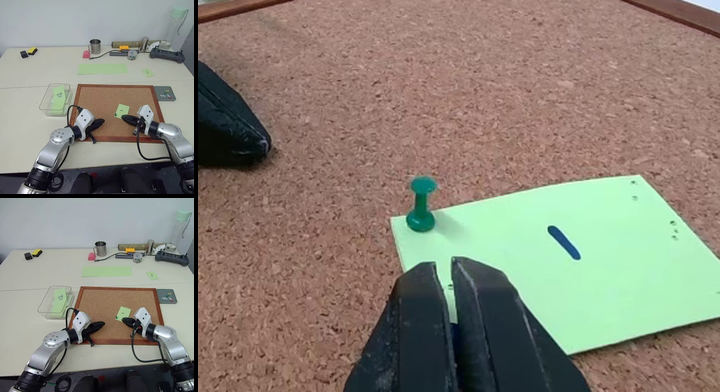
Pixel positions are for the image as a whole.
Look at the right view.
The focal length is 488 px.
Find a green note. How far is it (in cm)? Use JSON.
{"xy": [580, 253], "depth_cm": 12.2}
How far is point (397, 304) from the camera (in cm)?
8.2
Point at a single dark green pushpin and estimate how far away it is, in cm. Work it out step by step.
Position in the image: (420, 205)
Endpoints: (419, 232), (423, 176)
Apparent span = sqrt((423 - 419)**2 + (232 - 176)**2) = 56 px
Actual span ~ 1.5 cm
Distance = focal length * actual span / apparent span = 488 * 1.5 / 56 = 13.1 cm
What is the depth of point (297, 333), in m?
0.11
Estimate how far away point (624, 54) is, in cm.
19.6
